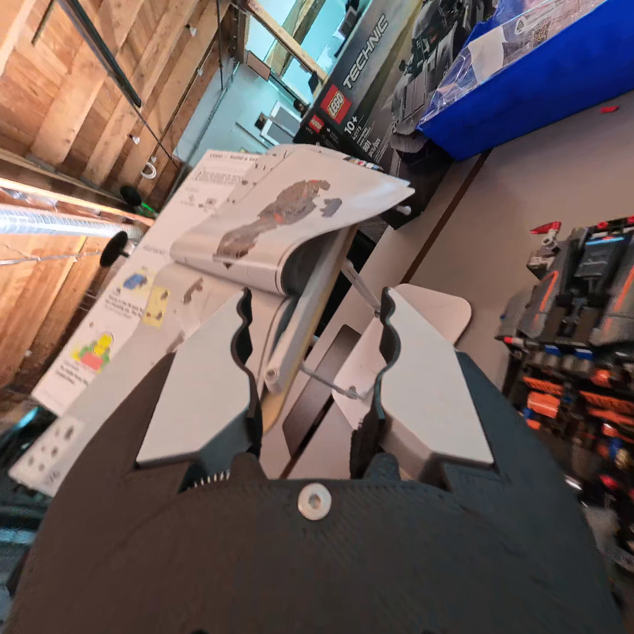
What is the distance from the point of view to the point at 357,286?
0.387 meters

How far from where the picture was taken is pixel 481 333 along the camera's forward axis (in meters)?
0.292

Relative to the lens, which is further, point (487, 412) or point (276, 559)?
point (487, 412)

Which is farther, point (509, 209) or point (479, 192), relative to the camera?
point (479, 192)

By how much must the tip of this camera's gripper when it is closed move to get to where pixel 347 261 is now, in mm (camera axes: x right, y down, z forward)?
(39, -55, 188)

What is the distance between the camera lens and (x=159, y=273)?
0.337 meters

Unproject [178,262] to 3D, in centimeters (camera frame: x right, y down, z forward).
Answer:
(-18.1, -7.1, 34.7)

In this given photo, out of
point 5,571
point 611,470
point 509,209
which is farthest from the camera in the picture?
point 5,571

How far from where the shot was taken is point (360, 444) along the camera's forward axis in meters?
0.351

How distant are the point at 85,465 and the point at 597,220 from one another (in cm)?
38.9

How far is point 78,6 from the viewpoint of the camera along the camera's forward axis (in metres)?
2.336

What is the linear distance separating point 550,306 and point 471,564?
213 mm

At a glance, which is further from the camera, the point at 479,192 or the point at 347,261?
the point at 479,192

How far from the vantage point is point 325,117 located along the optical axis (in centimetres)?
41.2

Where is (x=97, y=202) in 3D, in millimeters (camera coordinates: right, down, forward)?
(-3136, -1640, 3801)

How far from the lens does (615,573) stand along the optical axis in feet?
0.501

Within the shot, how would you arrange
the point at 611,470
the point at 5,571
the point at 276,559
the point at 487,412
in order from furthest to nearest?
the point at 5,571
the point at 611,470
the point at 487,412
the point at 276,559

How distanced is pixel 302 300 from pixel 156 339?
0.185m

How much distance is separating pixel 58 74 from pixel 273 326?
16.003 feet

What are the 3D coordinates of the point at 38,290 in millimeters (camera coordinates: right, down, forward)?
(-4503, -424, 4300)

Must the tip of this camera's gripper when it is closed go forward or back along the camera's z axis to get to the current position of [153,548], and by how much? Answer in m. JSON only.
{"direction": "back", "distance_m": 0.108}

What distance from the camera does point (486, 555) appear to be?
43 millimetres

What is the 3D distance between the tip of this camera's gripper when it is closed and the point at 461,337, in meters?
0.235

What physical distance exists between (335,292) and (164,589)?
1.150 m

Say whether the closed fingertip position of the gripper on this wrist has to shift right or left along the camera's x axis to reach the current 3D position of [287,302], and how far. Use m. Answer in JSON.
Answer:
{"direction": "left", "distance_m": 0.031}

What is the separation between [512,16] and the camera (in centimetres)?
36.2
